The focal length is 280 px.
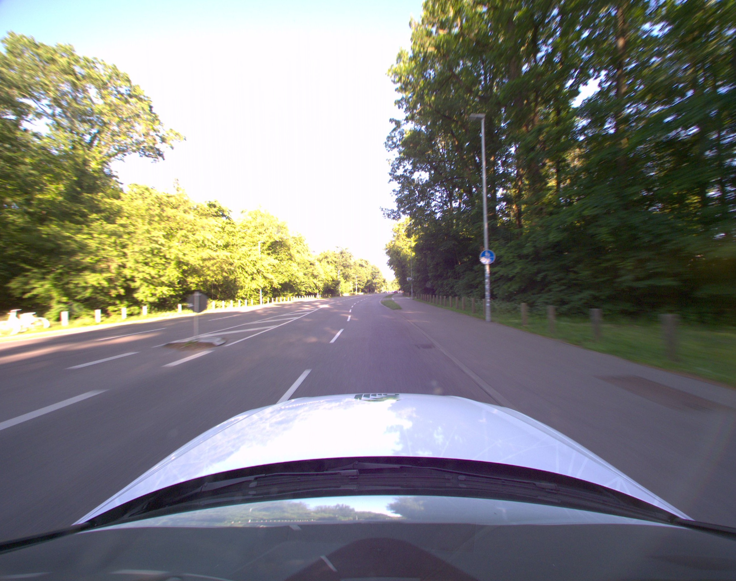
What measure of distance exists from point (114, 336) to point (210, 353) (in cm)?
593

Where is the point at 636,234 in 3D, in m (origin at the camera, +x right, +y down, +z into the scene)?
(9.92, -2.02, 10.37)

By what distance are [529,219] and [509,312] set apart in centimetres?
468

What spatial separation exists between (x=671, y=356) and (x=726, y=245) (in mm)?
3610

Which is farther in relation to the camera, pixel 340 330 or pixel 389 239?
pixel 389 239

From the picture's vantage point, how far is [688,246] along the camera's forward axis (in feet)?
24.6

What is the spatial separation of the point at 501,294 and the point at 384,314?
7081 mm

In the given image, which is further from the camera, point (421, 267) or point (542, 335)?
point (421, 267)

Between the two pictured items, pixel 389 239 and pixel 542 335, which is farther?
pixel 389 239

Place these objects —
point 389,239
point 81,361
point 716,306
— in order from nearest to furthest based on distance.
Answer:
point 81,361 < point 716,306 < point 389,239

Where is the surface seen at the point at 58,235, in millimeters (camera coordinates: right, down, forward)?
(-18790, -3187, 16469)

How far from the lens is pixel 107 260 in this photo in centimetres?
1813

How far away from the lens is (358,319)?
14833 millimetres

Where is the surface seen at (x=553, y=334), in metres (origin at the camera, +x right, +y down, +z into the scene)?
(5.07, 1.27, 7.73)

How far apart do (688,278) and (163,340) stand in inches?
653

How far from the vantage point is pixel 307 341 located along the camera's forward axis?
8.44 meters

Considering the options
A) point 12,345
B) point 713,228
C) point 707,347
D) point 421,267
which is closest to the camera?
point 707,347

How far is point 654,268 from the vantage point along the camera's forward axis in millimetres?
8307

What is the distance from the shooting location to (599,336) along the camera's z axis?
272 inches

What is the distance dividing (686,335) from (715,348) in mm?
1674

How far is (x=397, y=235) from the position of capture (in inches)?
2526

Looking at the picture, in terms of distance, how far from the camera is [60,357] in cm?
662

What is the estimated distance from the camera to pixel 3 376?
517cm
